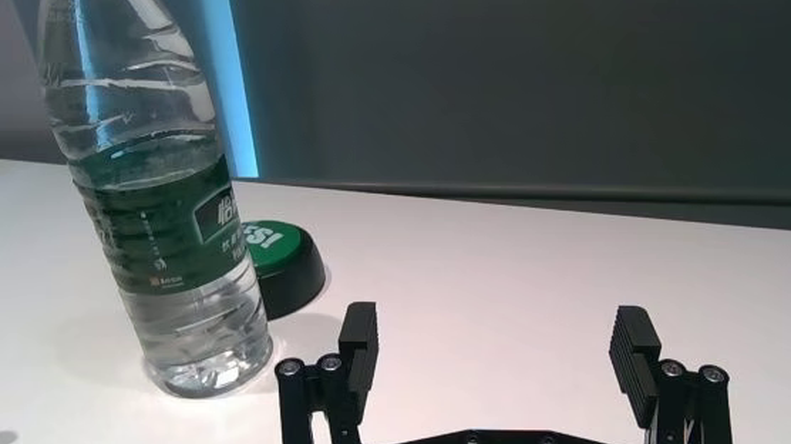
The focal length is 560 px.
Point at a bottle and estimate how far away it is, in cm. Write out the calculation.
Location: (128, 101)
Edges: (69, 165), (213, 117)
Span in pixels = √((213 - 69)² + (165 - 117)²) = 152 px
Real span ≈ 6.0 cm
Depth = focal length × real span / span in pixels = 560 × 6.0 / 152 = 22.1 cm
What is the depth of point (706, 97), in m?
0.76
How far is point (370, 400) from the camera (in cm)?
29.4
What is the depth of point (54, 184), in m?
0.54
